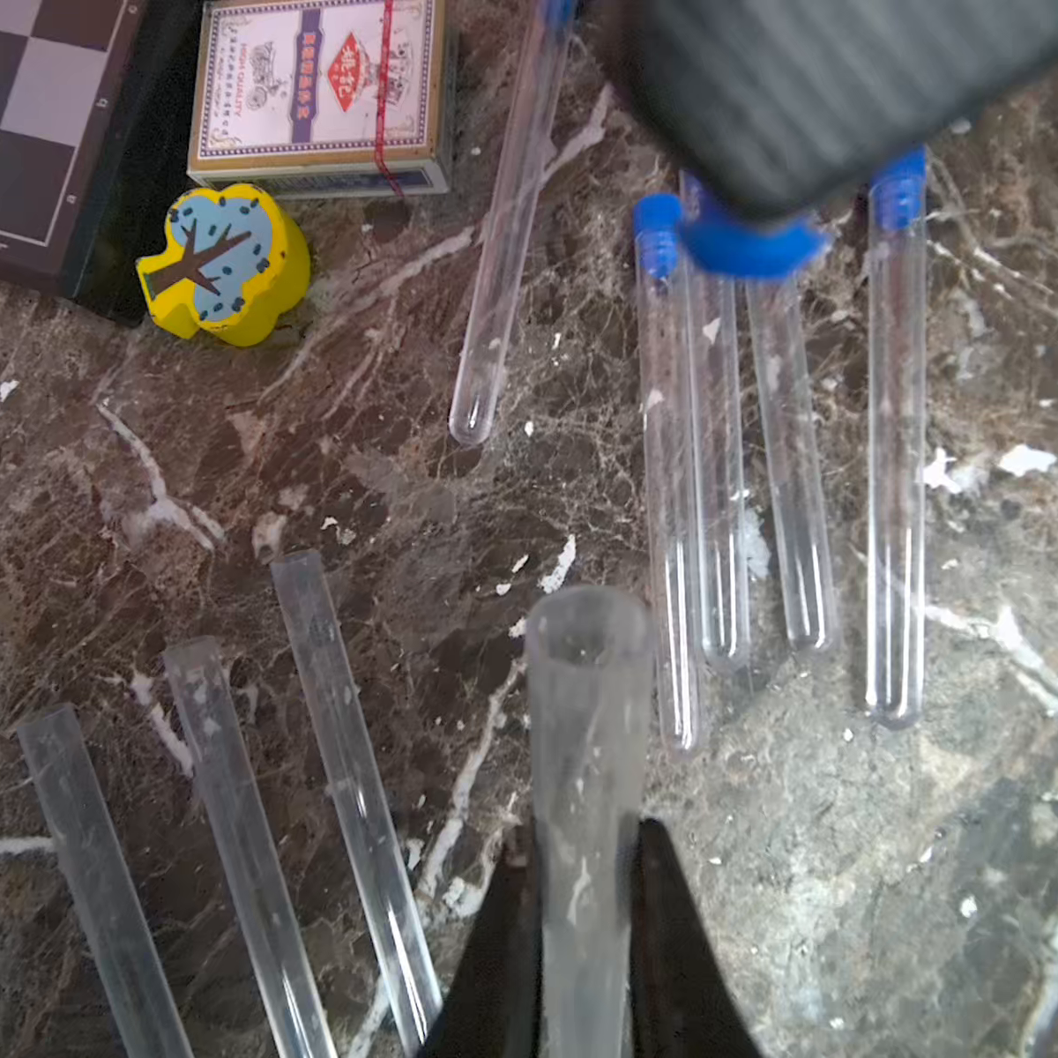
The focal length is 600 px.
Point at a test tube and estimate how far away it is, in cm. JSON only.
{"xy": [55, 755], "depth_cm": 19.8}
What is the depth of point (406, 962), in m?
0.185
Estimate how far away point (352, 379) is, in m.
0.207
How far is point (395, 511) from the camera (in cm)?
20.1
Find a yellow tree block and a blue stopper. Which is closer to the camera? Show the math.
Yellow tree block: at (227, 277), depth ≈ 20.1 cm
Blue stopper: at (908, 182), depth ≈ 17.5 cm
Comparison: 17.5 < 20.1
Closer: blue stopper
